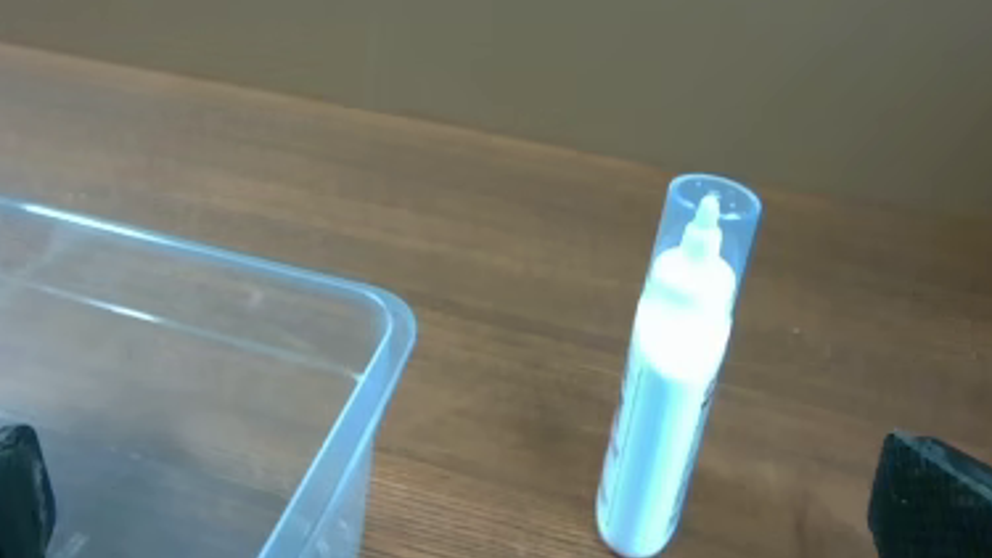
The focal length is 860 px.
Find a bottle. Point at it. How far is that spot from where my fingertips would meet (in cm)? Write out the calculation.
Where the fingertips would meet: at (482, 473), depth ≈ 9.5 cm
Bottle: at (707, 231), depth ≈ 27.0 cm
Ahead = object depth - fingertip depth = 27.0 - 9.5 = 17.5 cm
Right of the fingertips ≈ 7.1 cm
Down from the fingertips ≈ -1.2 cm
Straight-line distance = sqrt(ahead^2 + right^2 + down^2) = sqrt(17.5^2 + 7.1^2 + (-1.2)^2) = 18.9 cm
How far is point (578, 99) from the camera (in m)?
0.607
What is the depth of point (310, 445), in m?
0.340
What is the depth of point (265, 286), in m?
0.275
